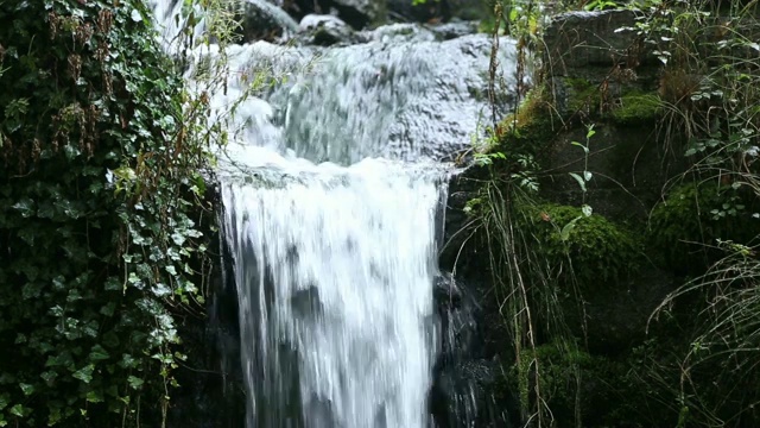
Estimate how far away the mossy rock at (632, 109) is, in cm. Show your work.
Opposite edges: (609, 111), (662, 108)
Real size: about 27.5 cm
Size in pixels = sqrt((662 - 609)^2 + (111 - 108)^2) = 53 px
Focal length: about 800 px
Depth = focal length * real size / size in pixels = 800 * 27.5 / 53 = 415.1 cm
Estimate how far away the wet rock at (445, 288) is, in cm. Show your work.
Opposite edges: (447, 272), (447, 305)
Real size: about 16.1 cm
Size in pixels = 305 - 272 = 33 px
Depth = focal length * real size / size in pixels = 800 * 16.1 / 33 = 390.3 cm
